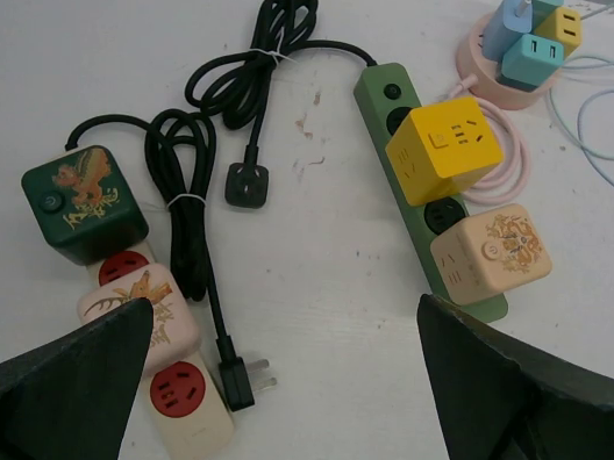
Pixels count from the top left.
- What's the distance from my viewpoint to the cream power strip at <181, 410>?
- It's roughly 30.4 centimetres from the lens.
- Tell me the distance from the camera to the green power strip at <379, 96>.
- Approximately 40.7 centimetres.
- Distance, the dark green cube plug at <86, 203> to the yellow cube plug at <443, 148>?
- About 24.4 centimetres apart.
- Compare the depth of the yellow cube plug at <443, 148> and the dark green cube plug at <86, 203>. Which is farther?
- Looks like the yellow cube plug.
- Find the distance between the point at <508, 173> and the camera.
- Close to 42.5 centimetres.
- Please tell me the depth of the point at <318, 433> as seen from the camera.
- I'd say 34.1 centimetres.
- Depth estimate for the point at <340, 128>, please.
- 42.4 centimetres, roughly.
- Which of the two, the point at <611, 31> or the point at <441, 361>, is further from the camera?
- I think the point at <611, 31>.
